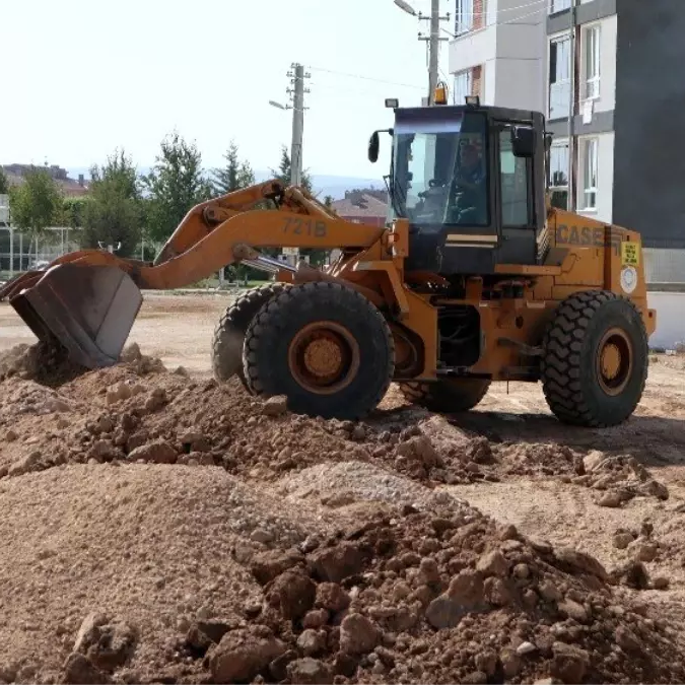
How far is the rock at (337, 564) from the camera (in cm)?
758.6
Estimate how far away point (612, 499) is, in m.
12.148
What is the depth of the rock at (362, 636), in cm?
696.1
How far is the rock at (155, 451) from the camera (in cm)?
1146.1
